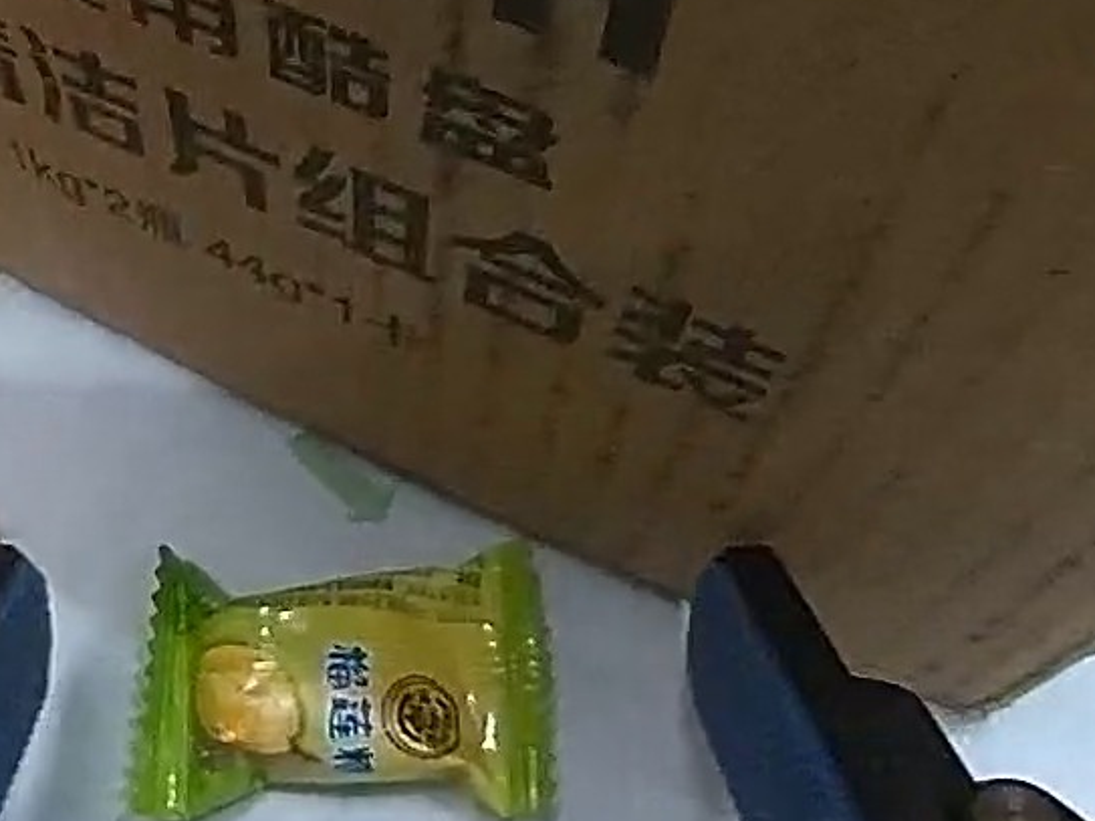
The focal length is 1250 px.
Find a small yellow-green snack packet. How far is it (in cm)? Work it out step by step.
Pixel: (402, 674)
Edges: (140, 685), (552, 680)
Size in pixels = √((552 − 140)² + (685 − 680)²) = 412 px
Physical size ≈ 4.4 cm
Depth = focal length × physical size / size in pixels = 1250 × 4.4 / 412 = 13.3 cm
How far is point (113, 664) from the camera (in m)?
0.137
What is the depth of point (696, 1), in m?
0.072
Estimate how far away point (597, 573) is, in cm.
14.3
